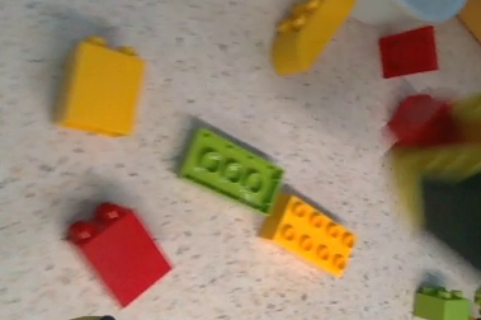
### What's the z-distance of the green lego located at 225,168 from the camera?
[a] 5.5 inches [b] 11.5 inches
b

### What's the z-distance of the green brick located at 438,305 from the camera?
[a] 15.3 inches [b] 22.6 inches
a

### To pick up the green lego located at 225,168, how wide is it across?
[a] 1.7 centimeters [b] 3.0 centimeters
b

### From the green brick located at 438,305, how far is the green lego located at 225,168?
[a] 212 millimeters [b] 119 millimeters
a

